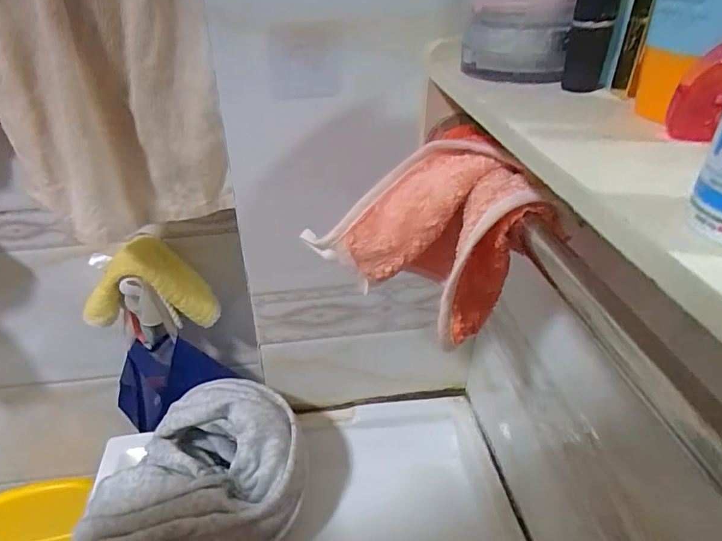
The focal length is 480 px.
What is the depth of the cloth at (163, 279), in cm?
76.1
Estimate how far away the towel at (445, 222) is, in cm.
32.4
